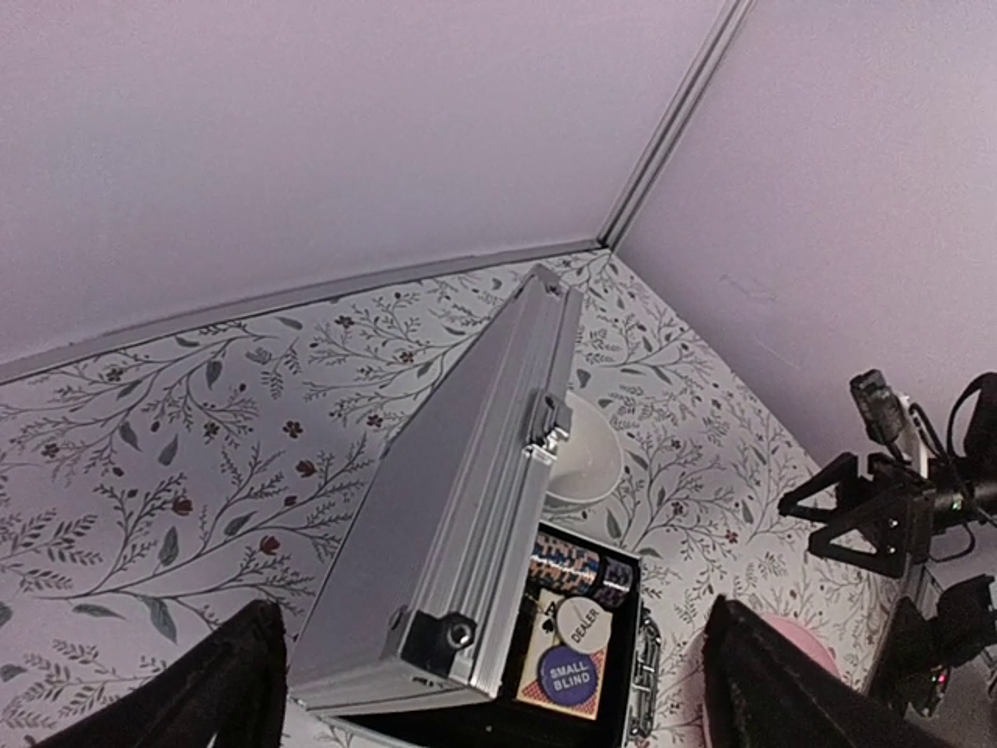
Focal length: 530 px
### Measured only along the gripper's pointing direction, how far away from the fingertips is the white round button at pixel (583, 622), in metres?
0.184

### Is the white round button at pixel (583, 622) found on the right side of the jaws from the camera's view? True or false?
True.

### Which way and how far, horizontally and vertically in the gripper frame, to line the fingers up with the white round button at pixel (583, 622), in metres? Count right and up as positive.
(0.066, -0.241)

